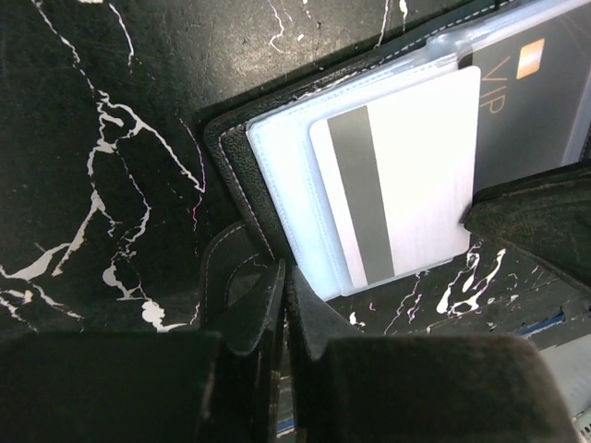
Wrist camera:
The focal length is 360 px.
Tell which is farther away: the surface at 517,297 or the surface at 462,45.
the surface at 517,297
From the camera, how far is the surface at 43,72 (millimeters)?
86 mm
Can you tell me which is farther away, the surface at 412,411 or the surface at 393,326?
the surface at 393,326
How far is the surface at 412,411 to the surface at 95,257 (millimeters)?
120 mm
